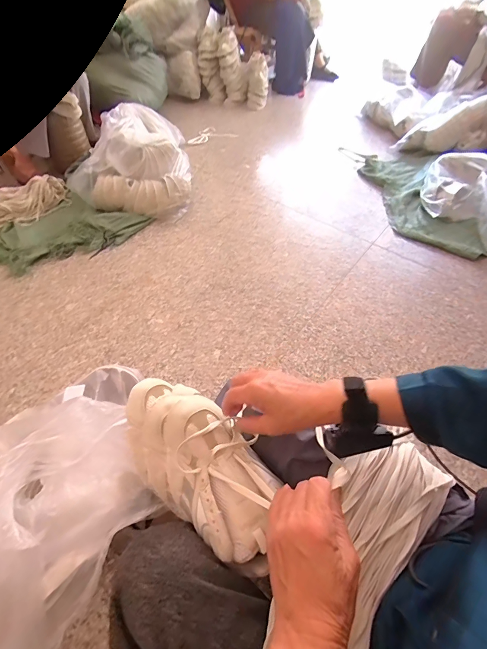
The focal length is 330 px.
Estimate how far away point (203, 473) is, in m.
0.389
